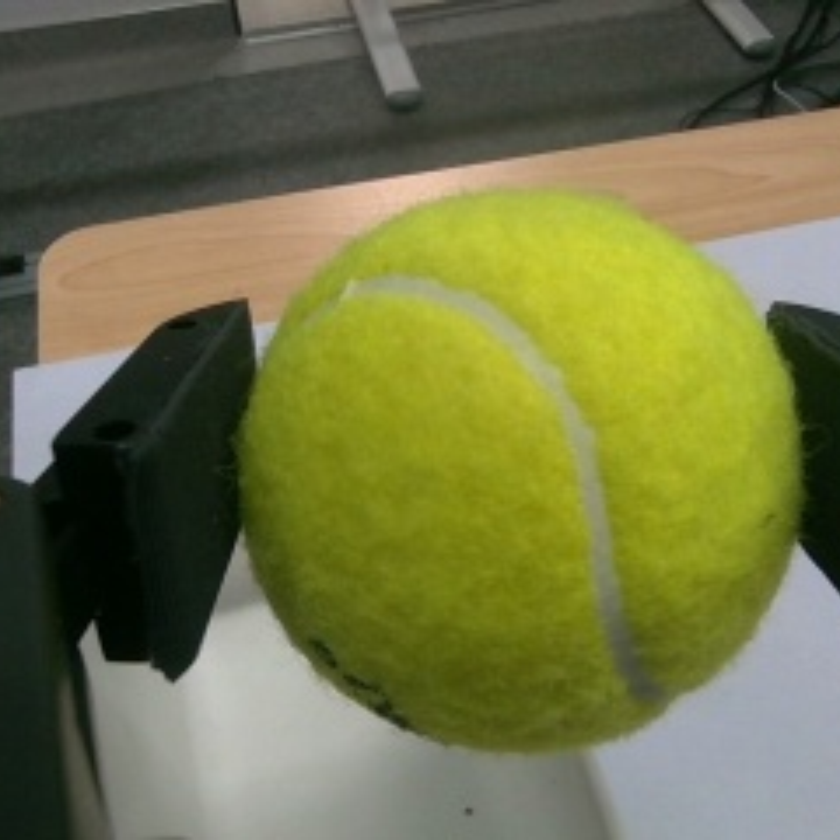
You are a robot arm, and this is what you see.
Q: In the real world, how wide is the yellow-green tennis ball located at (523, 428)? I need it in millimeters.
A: It measures about 67 millimeters.
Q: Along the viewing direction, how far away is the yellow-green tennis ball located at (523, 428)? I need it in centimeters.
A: The yellow-green tennis ball located at (523, 428) sits about 7.5 centimeters away.
